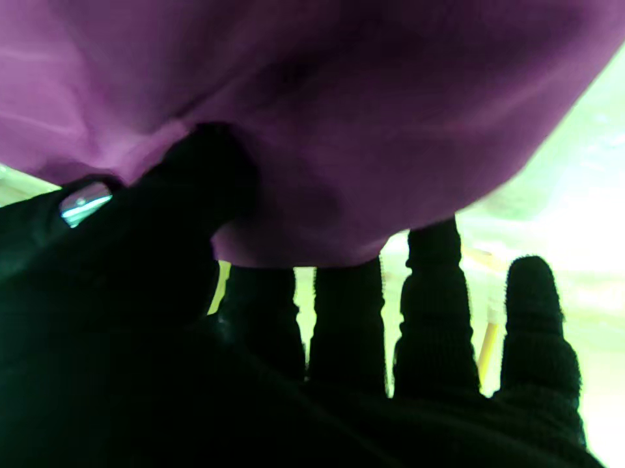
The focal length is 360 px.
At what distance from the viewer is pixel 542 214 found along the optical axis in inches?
5.36

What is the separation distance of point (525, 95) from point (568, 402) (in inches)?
3.50

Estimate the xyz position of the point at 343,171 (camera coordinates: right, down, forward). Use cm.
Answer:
(0.9, -1.8, 10.2)

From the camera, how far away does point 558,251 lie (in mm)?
164

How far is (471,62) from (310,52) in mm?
34

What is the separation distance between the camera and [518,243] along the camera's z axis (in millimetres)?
171

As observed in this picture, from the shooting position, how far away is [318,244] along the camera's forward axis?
12.3 cm

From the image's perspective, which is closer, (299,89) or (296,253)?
(299,89)

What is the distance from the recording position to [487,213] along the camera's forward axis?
0.497 ft

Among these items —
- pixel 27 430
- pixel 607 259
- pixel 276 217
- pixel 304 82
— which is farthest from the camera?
pixel 607 259

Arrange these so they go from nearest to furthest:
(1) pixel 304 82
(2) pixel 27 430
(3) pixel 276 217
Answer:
(2) pixel 27 430 < (1) pixel 304 82 < (3) pixel 276 217

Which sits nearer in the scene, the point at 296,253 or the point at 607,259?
the point at 296,253

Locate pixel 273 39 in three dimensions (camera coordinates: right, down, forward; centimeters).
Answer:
(-0.8, -4.2, 7.6)

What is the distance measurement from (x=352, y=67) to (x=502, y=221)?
114mm

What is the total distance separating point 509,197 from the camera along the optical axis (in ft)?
0.433

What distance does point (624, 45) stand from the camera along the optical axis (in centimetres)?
6.4

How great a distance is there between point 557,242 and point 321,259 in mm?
115

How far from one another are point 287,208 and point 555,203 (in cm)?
9.9

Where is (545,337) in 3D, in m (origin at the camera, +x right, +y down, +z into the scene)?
(0.077, 0.034, 0.111)

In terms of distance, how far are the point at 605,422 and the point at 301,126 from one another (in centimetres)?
44.1

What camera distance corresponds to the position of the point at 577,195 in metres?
0.116

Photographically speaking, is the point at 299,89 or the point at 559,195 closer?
the point at 299,89

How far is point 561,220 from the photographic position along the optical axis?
0.136 metres
